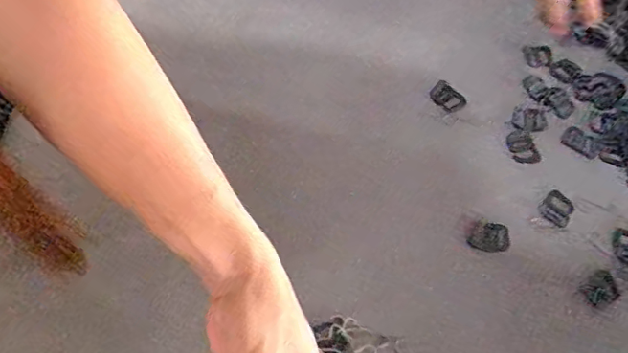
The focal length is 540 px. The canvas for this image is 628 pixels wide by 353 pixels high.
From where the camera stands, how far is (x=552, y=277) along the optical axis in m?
0.435

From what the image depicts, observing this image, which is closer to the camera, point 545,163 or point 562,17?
point 545,163

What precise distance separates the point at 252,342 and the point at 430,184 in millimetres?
241

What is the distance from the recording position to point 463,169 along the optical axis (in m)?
0.479

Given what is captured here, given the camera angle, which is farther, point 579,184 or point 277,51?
point 277,51

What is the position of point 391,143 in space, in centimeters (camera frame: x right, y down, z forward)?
(7.1, -3.0, 49.8)

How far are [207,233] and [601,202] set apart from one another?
357mm

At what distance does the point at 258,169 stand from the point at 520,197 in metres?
0.236

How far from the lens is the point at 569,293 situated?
43.0 cm

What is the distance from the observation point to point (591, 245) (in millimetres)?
452

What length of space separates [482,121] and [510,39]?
0.122 m

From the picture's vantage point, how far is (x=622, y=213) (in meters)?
0.470

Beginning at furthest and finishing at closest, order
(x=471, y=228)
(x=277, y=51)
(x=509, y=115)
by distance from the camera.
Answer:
(x=277, y=51), (x=509, y=115), (x=471, y=228)

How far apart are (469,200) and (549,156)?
97mm

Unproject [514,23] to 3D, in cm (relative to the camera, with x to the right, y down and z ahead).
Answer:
(21.3, -16.2, 56.8)

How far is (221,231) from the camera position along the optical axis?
0.304 metres

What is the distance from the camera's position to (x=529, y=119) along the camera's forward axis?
50.6 centimetres

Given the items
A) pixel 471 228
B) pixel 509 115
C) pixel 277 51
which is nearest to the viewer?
pixel 471 228

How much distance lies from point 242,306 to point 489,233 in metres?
0.243

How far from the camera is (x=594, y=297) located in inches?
16.93

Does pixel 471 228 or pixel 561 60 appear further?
pixel 561 60

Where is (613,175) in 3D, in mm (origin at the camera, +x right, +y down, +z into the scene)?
(273, -1, 489)

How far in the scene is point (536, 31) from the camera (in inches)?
22.13
